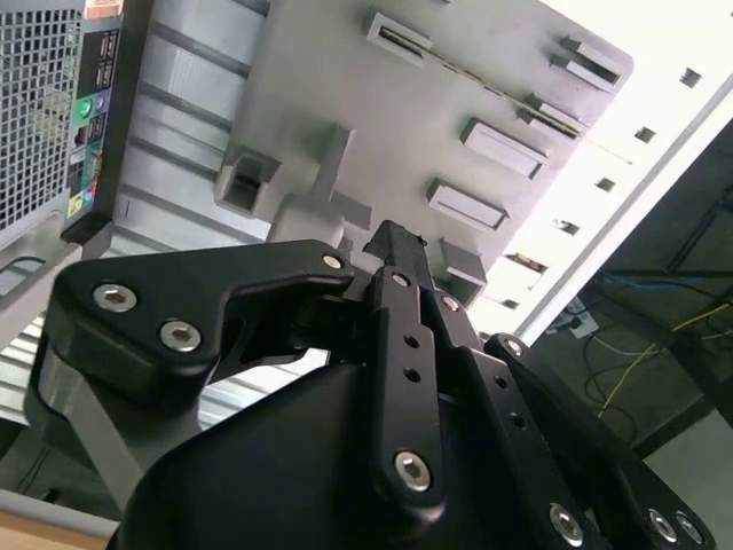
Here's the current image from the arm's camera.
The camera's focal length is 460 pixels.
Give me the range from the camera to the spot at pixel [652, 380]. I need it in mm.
1558 mm
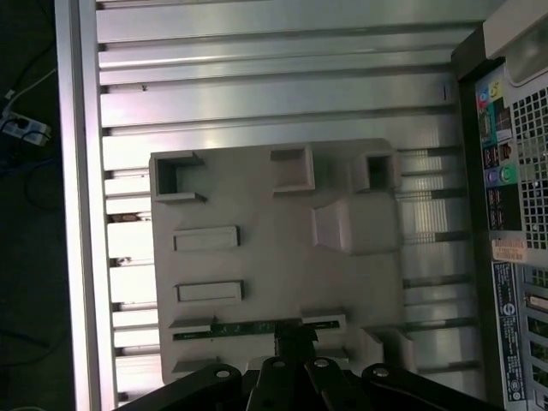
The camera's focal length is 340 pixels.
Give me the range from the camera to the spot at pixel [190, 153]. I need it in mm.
264 mm
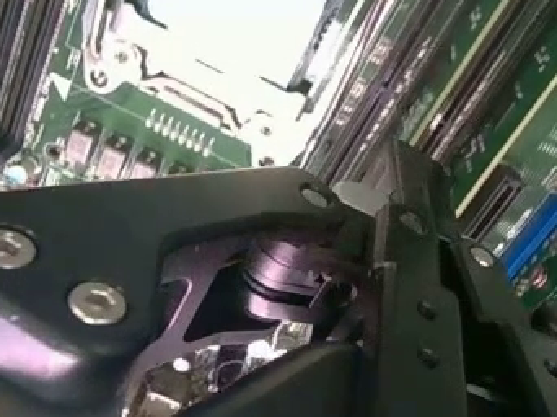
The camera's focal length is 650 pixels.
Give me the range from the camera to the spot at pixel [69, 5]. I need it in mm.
193 mm
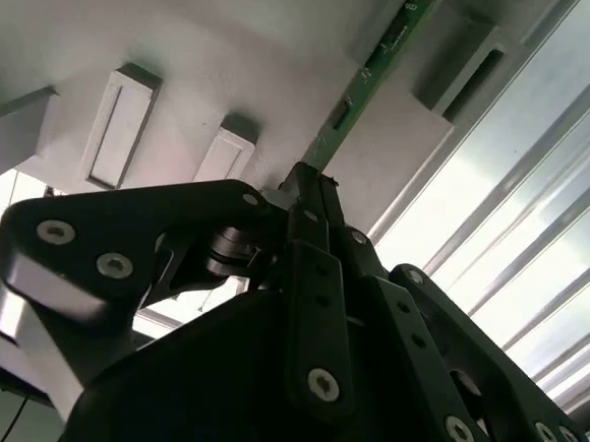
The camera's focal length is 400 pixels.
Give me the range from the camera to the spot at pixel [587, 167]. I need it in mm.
198 mm
